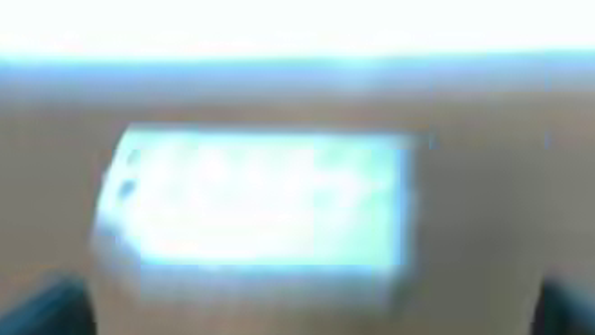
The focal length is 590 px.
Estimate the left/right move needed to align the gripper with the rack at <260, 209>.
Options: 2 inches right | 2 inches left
2 inches left
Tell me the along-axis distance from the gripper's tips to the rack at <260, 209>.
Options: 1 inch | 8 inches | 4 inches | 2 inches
8 inches
